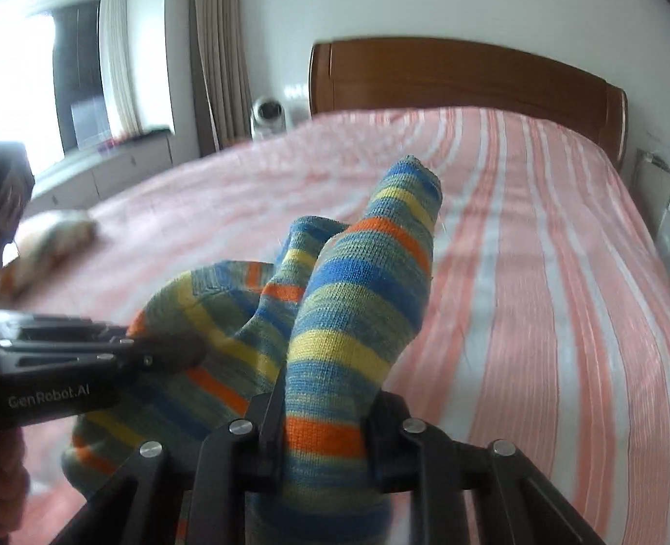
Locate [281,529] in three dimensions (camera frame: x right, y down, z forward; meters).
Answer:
(-0.016, 0.079, 0.067)

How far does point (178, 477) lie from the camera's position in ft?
0.200

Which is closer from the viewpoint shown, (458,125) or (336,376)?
(336,376)

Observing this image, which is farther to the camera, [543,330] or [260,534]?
[543,330]

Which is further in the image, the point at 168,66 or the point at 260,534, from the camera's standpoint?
the point at 168,66

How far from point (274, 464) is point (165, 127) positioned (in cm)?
284.4

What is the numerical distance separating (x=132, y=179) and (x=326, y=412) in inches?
98.83

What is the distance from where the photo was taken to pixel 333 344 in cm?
9.0

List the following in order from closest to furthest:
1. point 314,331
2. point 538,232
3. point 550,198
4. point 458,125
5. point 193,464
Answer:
point 193,464 → point 314,331 → point 538,232 → point 550,198 → point 458,125

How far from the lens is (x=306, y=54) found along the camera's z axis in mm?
1746

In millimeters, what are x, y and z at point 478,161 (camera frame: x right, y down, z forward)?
(512, -400, 940)

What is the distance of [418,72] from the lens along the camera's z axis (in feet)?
4.250

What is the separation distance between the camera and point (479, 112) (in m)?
1.090

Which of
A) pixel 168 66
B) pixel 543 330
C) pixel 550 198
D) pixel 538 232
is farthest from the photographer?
pixel 168 66

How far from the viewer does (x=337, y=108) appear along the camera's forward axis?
1.636 meters

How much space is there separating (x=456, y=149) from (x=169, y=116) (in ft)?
7.531

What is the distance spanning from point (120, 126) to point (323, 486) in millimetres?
3238

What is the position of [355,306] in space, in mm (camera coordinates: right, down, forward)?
(7, 11, 95)

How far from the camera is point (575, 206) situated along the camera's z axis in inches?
25.72

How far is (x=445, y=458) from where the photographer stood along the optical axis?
0.213ft

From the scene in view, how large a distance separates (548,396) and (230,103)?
2.824 meters

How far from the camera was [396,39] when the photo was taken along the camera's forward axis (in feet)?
4.197
